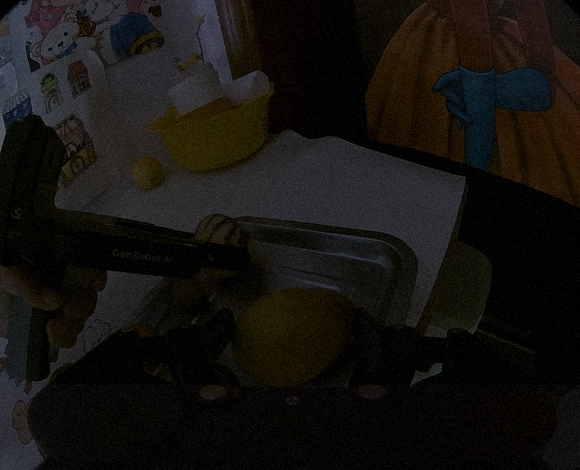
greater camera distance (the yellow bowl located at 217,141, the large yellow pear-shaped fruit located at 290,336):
The yellow bowl.
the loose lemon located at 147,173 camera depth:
38 cm.
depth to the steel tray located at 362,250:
21 cm.
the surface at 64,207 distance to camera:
32 cm.
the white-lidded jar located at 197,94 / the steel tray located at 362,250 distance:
32 cm.
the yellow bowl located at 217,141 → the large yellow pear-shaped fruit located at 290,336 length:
32 cm.
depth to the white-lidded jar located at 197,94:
33 cm.
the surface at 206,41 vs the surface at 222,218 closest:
The surface at 222,218.
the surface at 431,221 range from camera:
25 cm.
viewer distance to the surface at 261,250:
25 cm.
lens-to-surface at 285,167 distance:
37 cm.
